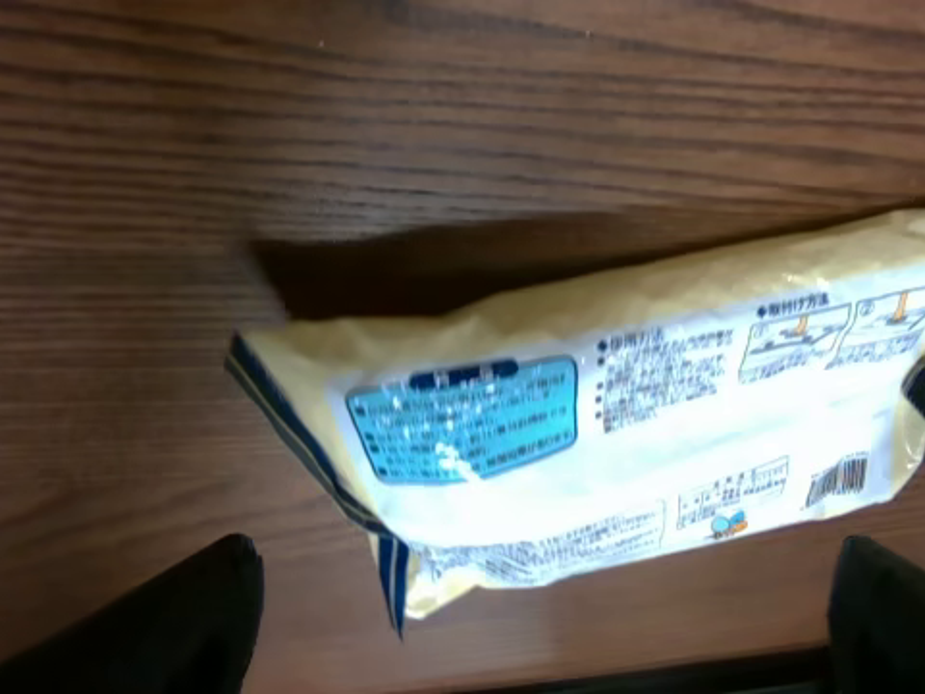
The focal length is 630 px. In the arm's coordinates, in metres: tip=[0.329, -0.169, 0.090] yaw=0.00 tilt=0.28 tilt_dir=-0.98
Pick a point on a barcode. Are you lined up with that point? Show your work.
Barcode: at (843, 480)
Where the gripper would land: (474, 243)
Error right in the image: about 0.138 m
Error up in the image: about -0.108 m
Image right, in the arm's axes = (cos(yaw), sin(yaw)) = (cos(0.00), sin(0.00)) = (1.000, 0.000)
Image up, in the arm's axes = (-sin(yaw), cos(yaw)) = (0.000, 1.000)
Move = error right * image right + error up * image up = 0.138 * (1.000, 0.000) + (-0.108) * (0.000, 1.000) = (0.138, -0.108) m
Target = tip + move = (0.329, -0.169) + (0.138, -0.108) = (0.467, -0.277) m
Length of the move = sqrt(0.138^2 + (-0.108)^2) = 0.175 m
Lined up (within 0.02 m)? 0.175 >= 0.02, so no
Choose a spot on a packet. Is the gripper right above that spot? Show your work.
Packet: at (636, 413)
Where the gripper would land: (474, 243)
Error right in the image: about 0.043 m
Error up in the image: about -0.043 m
Image right, in the arm's axes = (cos(yaw), sin(yaw)) = (cos(0.00), sin(0.00)) = (1.000, 0.000)
Image up, in the arm's axes = (-sin(yaw), cos(yaw)) = (0.000, 1.000)
Move = error right * image right + error up * image up = 0.043 * (1.000, 0.000) + (-0.043) * (0.000, 1.000) = (0.043, -0.043) m
Target = tip + move = (0.329, -0.169) + (0.043, -0.043) = (0.372, -0.212) m
Length of the move = sqrt(0.043^2 + (-0.043)^2) = 0.061 m
Lined up (within 0.02 m)? 0.061 >= 0.02, so no
